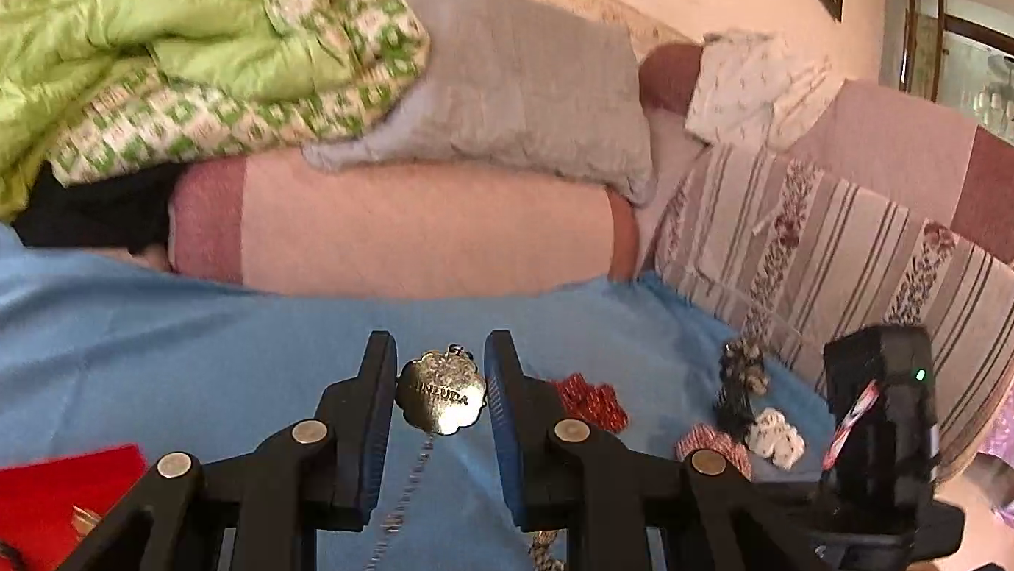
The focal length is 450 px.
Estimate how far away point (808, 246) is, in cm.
55.2
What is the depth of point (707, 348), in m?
0.618
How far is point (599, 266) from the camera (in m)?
0.794
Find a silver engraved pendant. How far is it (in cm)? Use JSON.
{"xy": [438, 388], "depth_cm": 11.1}
